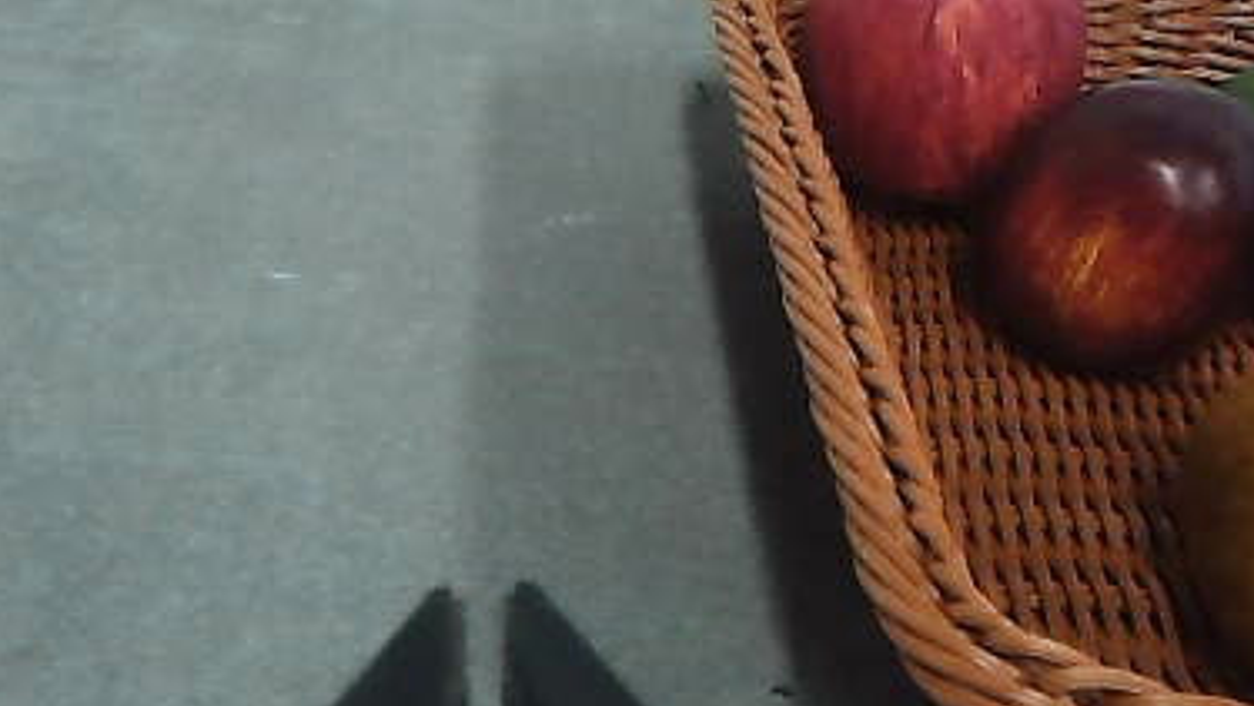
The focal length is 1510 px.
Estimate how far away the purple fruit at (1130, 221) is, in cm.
33.0
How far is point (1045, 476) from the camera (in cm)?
31.2
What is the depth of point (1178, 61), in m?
0.43
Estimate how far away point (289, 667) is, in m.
0.27
